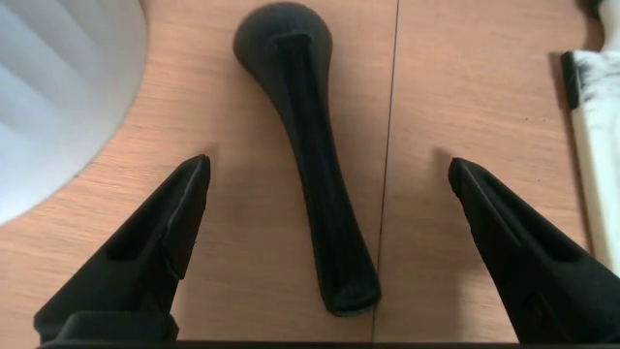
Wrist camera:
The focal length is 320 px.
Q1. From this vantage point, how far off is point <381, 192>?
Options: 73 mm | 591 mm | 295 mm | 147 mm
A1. 147 mm

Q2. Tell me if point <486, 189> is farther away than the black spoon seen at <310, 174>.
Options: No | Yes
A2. No

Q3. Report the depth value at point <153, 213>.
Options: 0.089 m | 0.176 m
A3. 0.089 m

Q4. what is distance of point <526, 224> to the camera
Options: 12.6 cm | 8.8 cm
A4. 8.8 cm

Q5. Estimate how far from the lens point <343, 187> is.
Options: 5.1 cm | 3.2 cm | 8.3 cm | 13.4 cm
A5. 13.4 cm

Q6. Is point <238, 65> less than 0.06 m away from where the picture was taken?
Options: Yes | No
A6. No

